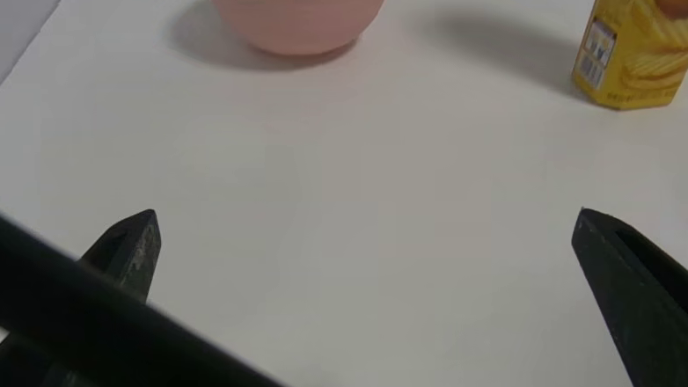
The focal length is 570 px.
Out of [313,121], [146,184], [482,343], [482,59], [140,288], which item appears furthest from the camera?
[482,59]

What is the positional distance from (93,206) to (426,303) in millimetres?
204

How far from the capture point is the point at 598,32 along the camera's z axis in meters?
0.395

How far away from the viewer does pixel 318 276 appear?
29.3 centimetres

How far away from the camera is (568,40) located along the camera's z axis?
18.77 inches

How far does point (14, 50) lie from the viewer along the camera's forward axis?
1.530 feet

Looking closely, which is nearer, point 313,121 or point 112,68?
point 313,121

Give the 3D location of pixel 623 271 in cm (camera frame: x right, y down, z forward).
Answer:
(5.1, 1.4, 10.5)

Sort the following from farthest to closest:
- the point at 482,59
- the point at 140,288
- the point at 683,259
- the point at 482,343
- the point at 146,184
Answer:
the point at 482,59 → the point at 146,184 → the point at 683,259 → the point at 482,343 → the point at 140,288

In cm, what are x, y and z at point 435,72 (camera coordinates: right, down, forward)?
(6.8, -9.1, 44.1)

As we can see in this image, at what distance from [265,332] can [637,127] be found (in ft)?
0.925

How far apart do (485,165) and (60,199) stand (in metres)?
0.262

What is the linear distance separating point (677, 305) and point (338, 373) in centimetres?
17.9

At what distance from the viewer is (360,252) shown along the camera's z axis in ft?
0.999

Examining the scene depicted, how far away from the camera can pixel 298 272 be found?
29.5cm

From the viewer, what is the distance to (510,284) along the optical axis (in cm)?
28.8

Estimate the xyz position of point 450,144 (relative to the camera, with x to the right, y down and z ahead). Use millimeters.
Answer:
(68, -31, 375)

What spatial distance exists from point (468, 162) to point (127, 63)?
0.286 meters

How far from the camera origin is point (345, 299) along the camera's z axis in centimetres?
28.2

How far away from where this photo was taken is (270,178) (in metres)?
0.352

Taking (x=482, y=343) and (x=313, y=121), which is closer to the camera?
(x=482, y=343)

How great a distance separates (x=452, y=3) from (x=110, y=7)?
319mm

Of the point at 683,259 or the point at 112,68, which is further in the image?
the point at 112,68
